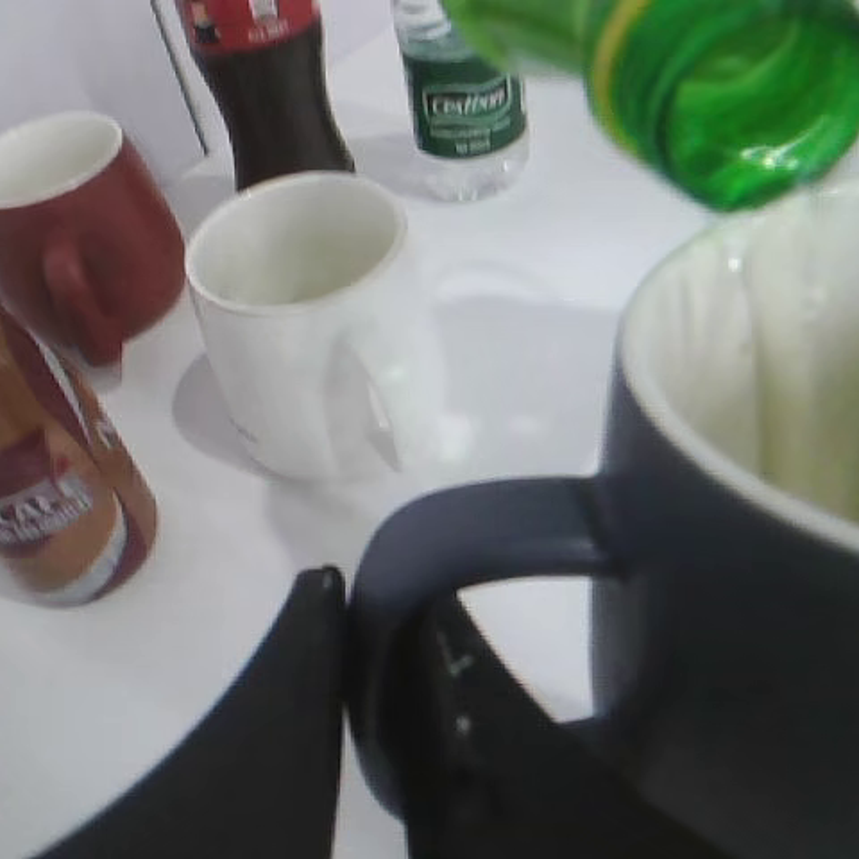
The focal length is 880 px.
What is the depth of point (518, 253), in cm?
42.3
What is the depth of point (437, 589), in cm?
9.3
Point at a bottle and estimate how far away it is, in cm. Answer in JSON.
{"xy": [18, 442], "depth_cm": 27.4}
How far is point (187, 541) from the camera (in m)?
0.336
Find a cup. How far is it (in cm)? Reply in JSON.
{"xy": [70, 219], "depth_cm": 38.6}
